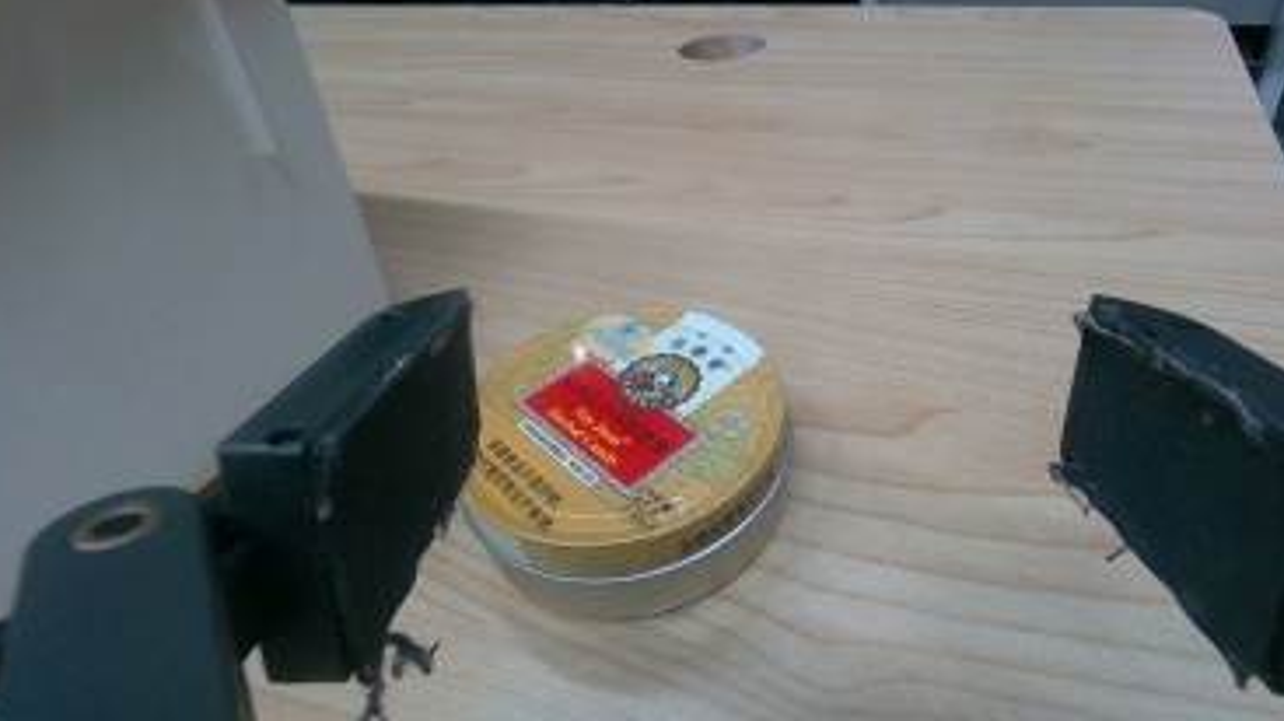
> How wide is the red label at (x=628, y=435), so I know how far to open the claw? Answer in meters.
Somewhere near 0.015 meters.
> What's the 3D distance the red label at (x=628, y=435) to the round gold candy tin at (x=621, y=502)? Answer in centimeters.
Just about 1.7 centimeters.
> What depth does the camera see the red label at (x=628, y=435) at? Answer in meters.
It's about 0.154 meters away.
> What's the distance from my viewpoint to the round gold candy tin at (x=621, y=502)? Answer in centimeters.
Its depth is about 14.0 centimeters.
